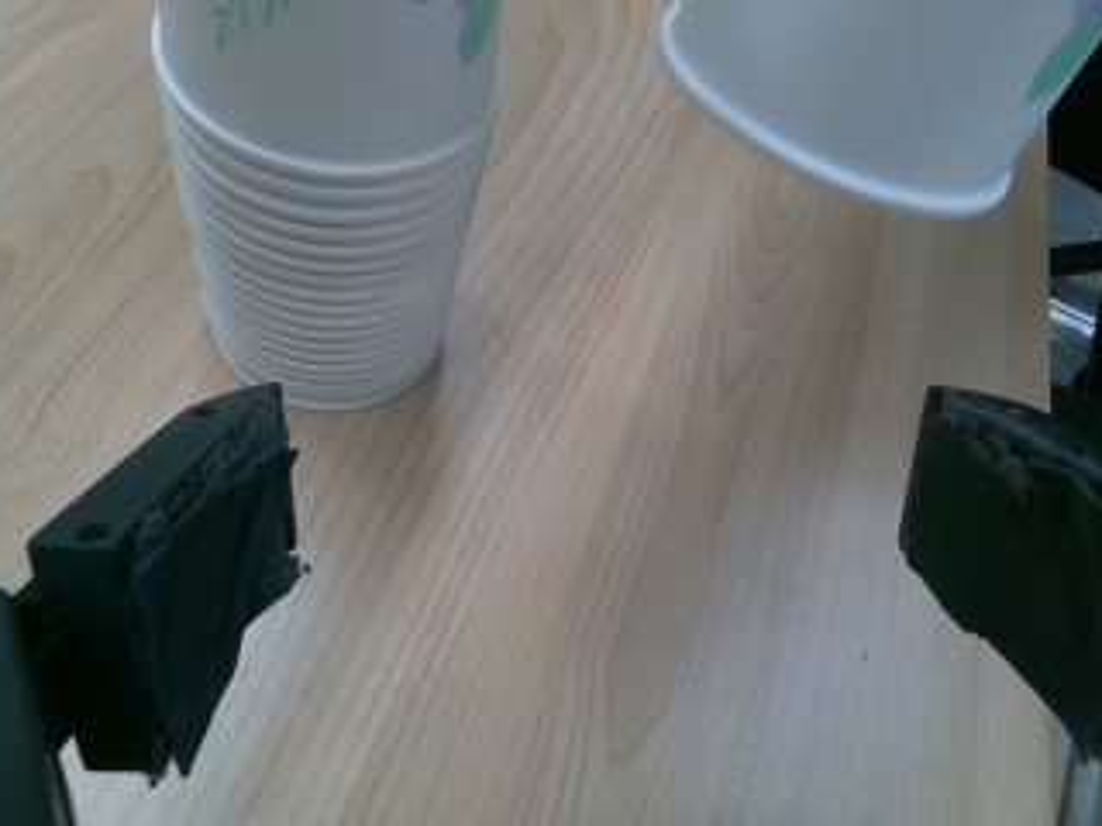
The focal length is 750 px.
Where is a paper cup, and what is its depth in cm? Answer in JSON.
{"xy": [897, 94], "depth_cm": 10.9}
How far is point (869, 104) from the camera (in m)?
0.111
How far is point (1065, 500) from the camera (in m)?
0.069
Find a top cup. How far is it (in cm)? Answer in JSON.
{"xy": [339, 80], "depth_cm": 13.0}
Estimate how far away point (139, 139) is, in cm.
25.6
